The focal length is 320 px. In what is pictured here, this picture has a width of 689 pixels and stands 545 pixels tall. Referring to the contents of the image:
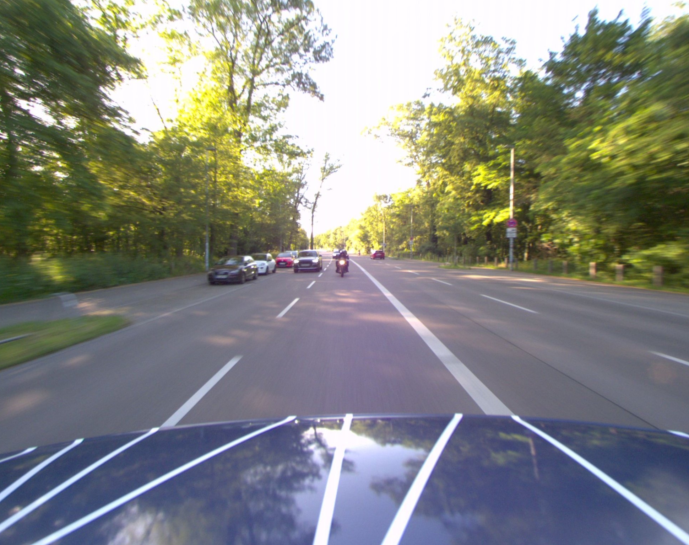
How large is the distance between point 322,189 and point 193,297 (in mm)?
65690

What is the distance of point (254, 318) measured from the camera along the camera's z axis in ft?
27.8

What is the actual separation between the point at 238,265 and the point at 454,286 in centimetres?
1057

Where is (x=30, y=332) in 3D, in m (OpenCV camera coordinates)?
(-6.46, 1.21, 6.85)

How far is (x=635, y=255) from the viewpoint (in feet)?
44.1

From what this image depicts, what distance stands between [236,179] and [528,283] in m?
20.9

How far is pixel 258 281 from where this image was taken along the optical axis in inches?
731

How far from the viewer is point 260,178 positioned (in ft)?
90.9

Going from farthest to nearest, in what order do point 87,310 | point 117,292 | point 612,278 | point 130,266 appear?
point 130,266
point 612,278
point 117,292
point 87,310

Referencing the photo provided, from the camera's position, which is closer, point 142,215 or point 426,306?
point 426,306

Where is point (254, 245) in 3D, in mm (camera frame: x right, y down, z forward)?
(-10927, -3372, 39528)

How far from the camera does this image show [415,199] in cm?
7801

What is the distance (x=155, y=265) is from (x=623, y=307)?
19.5 meters

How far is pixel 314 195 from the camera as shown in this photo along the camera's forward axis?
77223 millimetres

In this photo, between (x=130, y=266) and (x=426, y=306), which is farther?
(x=130, y=266)

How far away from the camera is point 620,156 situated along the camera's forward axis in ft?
37.6

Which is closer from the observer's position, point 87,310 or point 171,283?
point 87,310

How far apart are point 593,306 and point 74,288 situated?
16688 millimetres

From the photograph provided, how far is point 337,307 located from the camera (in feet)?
31.1

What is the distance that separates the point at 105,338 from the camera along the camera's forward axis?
6.68 m

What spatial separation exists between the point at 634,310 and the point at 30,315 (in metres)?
15.8

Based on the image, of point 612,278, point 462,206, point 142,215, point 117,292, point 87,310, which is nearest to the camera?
point 87,310

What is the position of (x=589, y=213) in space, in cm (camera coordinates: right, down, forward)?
(916, -221, 1180)
